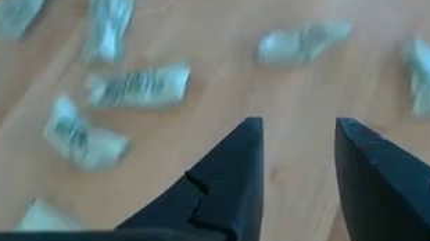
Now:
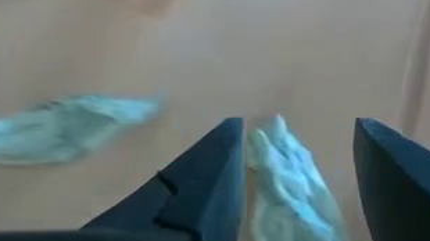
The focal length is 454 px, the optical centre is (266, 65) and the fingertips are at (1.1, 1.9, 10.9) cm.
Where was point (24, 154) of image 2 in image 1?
[283, 61]
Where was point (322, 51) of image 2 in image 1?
out of view
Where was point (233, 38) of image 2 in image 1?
out of view
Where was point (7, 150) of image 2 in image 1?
[274, 55]
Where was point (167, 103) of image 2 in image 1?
[353, 29]
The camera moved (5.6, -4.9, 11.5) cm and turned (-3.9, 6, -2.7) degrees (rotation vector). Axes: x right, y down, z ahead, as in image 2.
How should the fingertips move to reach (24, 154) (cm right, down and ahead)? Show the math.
Same point in image 1: (283, 61)
Lens distortion: small
Without the rotation = (283, 61) rotated by (3.9, -6, 2.7) degrees = (236, 30)
Parallax in x = 236 - 24 = 212 px
Pixels from centre = 236 - 266 = -30 px
Depth = (focal length * move right - pixels from centre * move ahead) / parallax = (454 * 5.6 - (-30) * 11.5) / 212 = (2542.4 - (-345)) / 212 = 2887.4 / 212 = 13.6 cm
Right of the camera = (x - centre x) * depth / focal length = (24 - 266) * 13.6 / 454 = -7.2 cm
Down from the camera = (y - centre y) * depth / focal length = (154 - 65) * 13.6 / 454 = 2.7 cm
From the fingertips = (right, down, depth) - fingertips = (-7.2, 2.7, 13.6) - (1.1, 1.9, 10.9) = (-8.3, 0.8, 2.7) cm
Is that point where the fingertips would close? no
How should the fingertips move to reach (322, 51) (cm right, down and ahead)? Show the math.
Same point in image 1: out of view, so can't triangulate
Depth: about 17.6 cm
Right of the camera = (x - centre x) * depth / focal length = (322 - 266) * 17.6 / 454 = 2.2 cm
Down from the camera = (y - centre y) * depth / focal length = (51 - 65) * 17.6 / 454 = -0.5 cm
From the fingertips = (right, down, depth) - fingertips = (2.2, -0.5, 17.6) - (1.1, 1.9, 10.9) = (1.1, -2.4, 6.7) cm
Is that point where the fingertips would close? no
